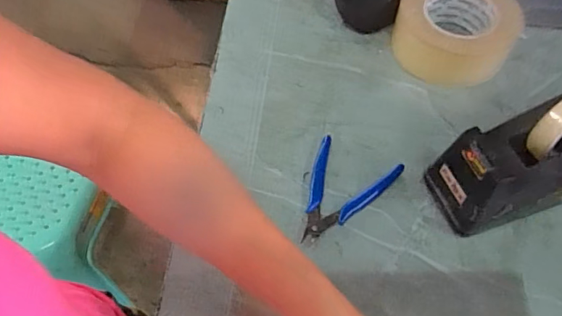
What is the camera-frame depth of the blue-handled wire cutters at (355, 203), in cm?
45.6
